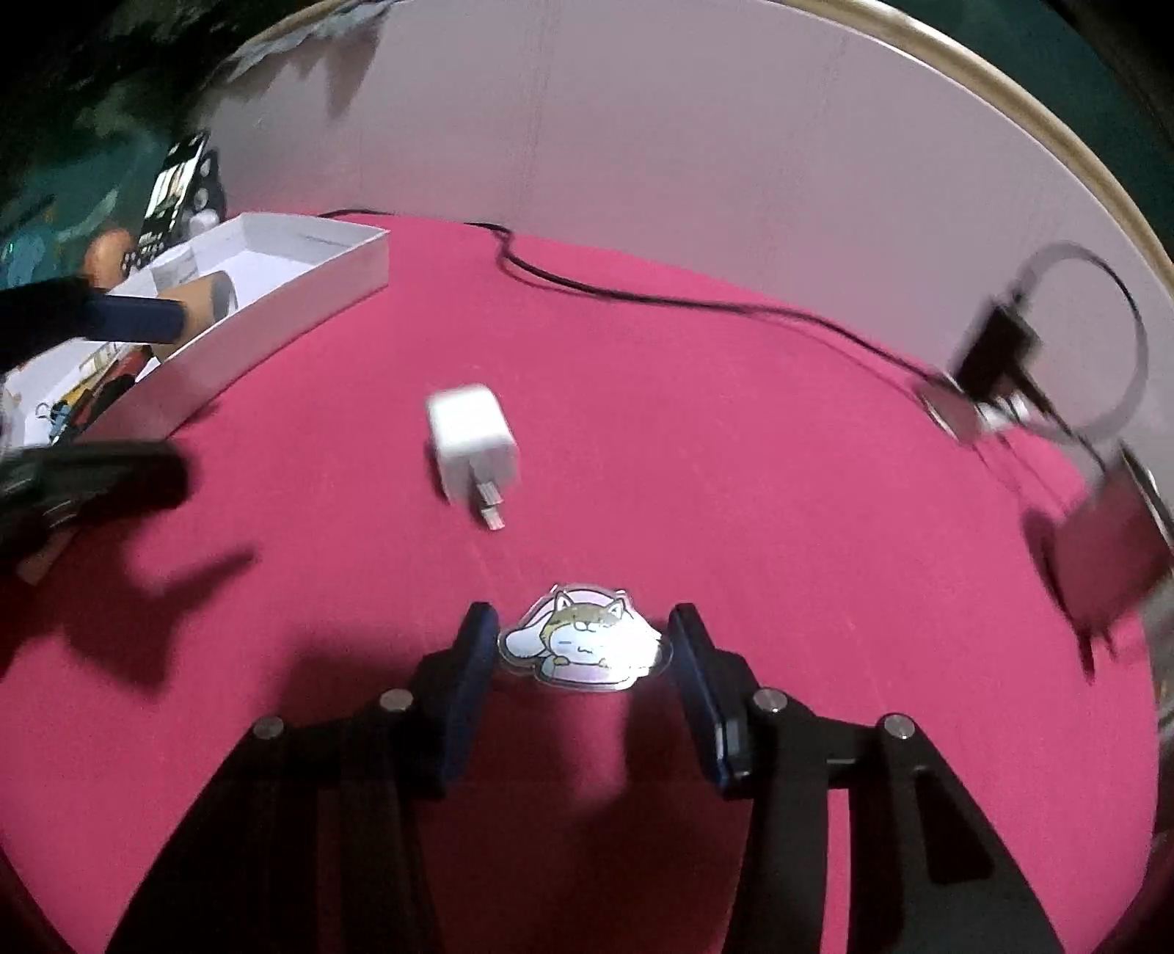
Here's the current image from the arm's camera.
> How wide is the white plug charger, for grasping purposes? (in millimeters)
26mm
> How far does the white tray at (294,294) sit from the white plug charger at (474,437)? (in millimeters)
163mm
> How far does the camera sit from the white plug charger? (in millimeters)
136mm
